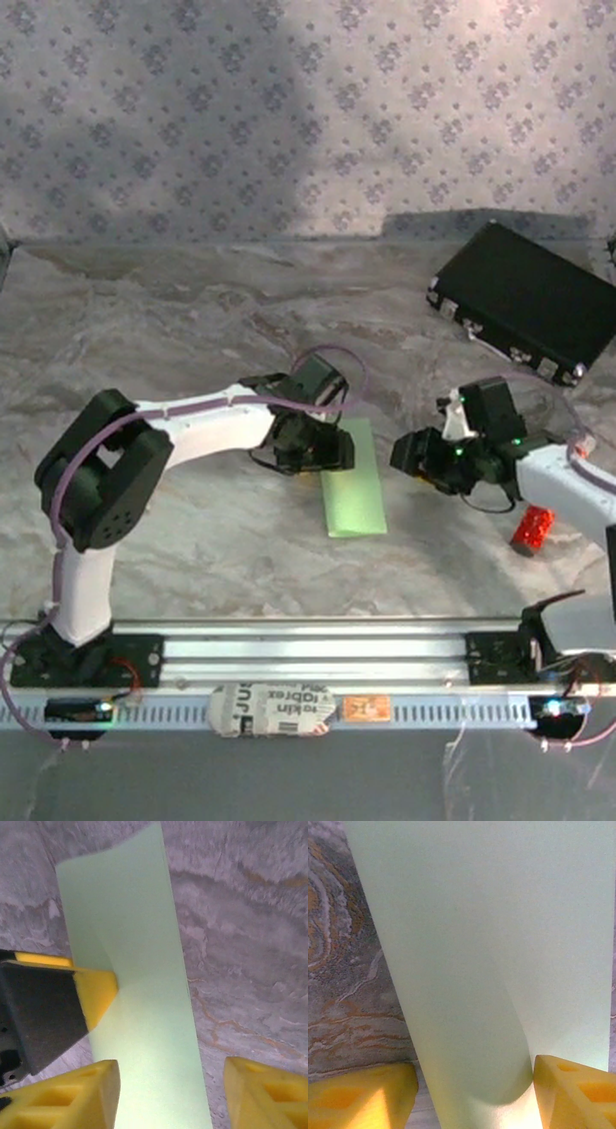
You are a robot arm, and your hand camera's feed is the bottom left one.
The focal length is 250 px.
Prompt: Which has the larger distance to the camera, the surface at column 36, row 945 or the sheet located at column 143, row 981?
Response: the surface at column 36, row 945

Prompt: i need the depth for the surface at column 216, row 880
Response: 4.8 inches

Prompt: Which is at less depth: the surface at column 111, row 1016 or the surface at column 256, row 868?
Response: the surface at column 256, row 868

